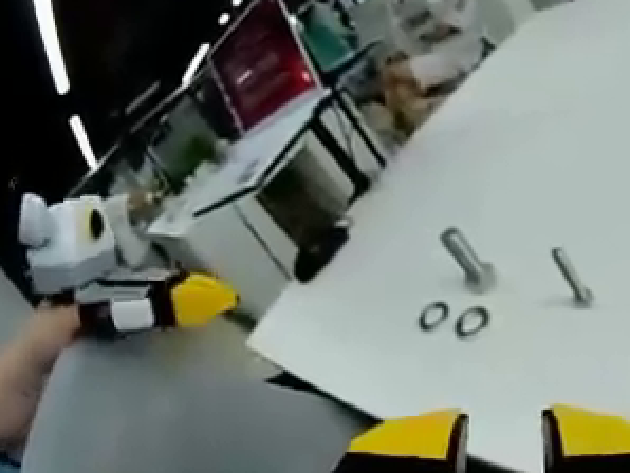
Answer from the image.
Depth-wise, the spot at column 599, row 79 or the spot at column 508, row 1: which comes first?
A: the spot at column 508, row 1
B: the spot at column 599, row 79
B
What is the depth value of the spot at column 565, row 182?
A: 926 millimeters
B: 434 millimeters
B
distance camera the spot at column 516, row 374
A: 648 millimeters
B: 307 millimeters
B
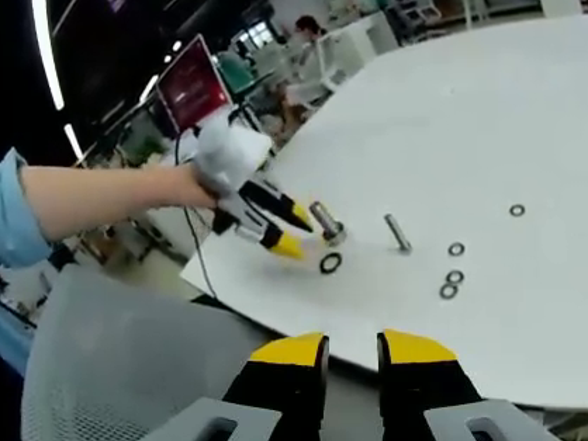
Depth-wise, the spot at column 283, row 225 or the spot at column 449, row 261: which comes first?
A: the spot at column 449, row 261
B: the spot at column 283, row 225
A
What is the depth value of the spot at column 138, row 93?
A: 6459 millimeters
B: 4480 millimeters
B
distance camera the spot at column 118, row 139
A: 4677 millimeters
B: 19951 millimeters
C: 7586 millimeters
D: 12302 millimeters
A
